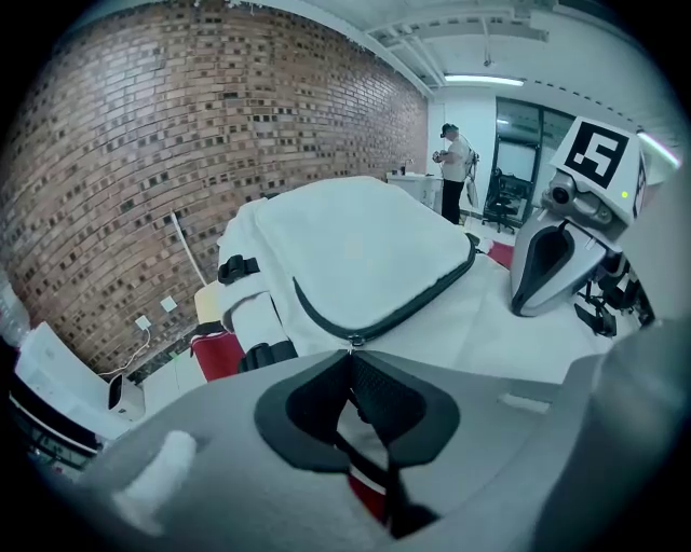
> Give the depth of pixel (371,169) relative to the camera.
The camera is 1.79 m from pixel (371,169).
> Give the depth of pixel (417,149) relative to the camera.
The camera is 2.44 m from pixel (417,149).
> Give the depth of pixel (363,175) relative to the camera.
The camera is 1.71 m from pixel (363,175).
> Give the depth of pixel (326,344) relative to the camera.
The camera is 0.14 m from pixel (326,344).
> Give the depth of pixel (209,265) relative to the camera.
The camera is 0.91 m from pixel (209,265).
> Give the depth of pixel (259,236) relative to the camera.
The camera is 0.20 m from pixel (259,236).
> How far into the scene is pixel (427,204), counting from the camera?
It's 2.31 m away.
